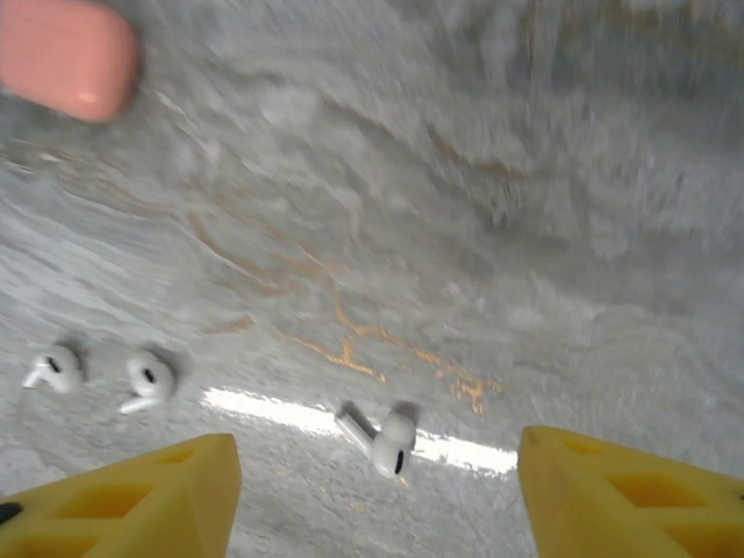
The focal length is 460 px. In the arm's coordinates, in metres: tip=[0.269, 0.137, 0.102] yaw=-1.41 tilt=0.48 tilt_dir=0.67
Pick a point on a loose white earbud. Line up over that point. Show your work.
Loose white earbud: at (390, 440)
Going straight down, the gripper lands at: (431, 365)
Gap right in the picture ≈ -0.015 m
Gap up in the picture ≈ -0.028 m
Picture right, in the arm's axes = (cos(yaw), sin(yaw)) = (cos(-1.41), sin(-1.41)) = (0.160, -0.987)
Picture up, in the arm's axes = (-sin(yaw), cos(yaw)) = (0.987, 0.160)
Move = gap right · picture right + gap up · picture up = -0.015 · (0.160, -0.987) + (-0.028) · (0.987, 0.160) = (-0.030, 0.010) m
Target = tip + move = (0.269, 0.137) + (-0.030, 0.010) = (0.239, 0.147) m
Distance to move = √((-0.030)² + 0.010²) = 0.032 m
Lined up before moving (within 0.02 m)? 0.032 ≥ 0.02, so no
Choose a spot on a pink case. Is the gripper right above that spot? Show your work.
Pink case: at (64, 52)
Going straight down, the gripper lands at: (431, 365)
Gap right in the picture ≈ -0.136 m
Gap up in the picture ≈ 0.120 m
Picture right, in the arm's axes = (cos(yaw), sin(yaw)) = (cos(-1.41), sin(-1.41)) = (0.160, -0.987)
Picture up, in the arm's axes = (-sin(yaw), cos(yaw)) = (0.987, 0.160)
Move = gap right · picture right + gap up · picture up = -0.136 · (0.160, -0.987) + 0.120 · (0.987, 0.160) = (0.097, 0.153) m
Target = tip + move = (0.269, 0.137) + (0.097, 0.153) = (0.366, 0.290) m
Distance to move = √(0.097² + 0.153²) = 0.181 m
Lined up (within 0.02 m)? 0.181 ≥ 0.02, so no
